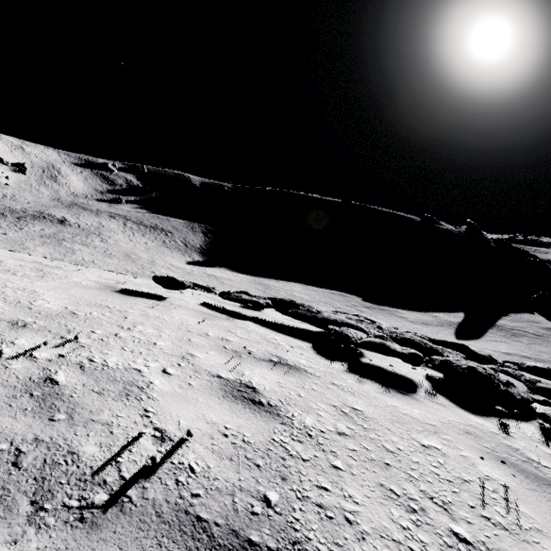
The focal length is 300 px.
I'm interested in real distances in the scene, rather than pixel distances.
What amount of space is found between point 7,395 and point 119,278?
5.81 meters

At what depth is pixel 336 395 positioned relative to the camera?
2.77 metres

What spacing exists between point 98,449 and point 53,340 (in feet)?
4.12

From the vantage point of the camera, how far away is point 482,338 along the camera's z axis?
140ft

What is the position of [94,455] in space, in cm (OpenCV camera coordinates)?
(-82, 82, 138)

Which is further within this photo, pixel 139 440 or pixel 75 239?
pixel 75 239

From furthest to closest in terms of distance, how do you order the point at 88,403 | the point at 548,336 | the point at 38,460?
the point at 548,336, the point at 88,403, the point at 38,460

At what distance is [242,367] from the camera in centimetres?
283

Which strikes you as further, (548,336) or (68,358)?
(548,336)

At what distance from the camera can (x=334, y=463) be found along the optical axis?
178 centimetres

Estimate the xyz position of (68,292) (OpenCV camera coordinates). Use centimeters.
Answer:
(-287, 23, 415)

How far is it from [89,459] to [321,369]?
261 centimetres

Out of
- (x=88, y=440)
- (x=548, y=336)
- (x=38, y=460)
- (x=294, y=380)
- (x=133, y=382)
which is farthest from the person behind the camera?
(x=548, y=336)

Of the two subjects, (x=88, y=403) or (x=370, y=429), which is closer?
(x=88, y=403)

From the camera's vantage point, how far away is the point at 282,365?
10.7 feet

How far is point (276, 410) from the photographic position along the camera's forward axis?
7.14ft

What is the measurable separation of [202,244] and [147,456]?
79.0m

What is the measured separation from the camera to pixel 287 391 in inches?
100

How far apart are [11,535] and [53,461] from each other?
12.1 inches

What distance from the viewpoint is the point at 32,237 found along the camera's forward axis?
44369 millimetres

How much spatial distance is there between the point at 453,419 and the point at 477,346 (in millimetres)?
42574

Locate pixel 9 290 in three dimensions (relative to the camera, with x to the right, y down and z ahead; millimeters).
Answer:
(-3085, 172, 3469)

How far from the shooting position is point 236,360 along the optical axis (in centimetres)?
299
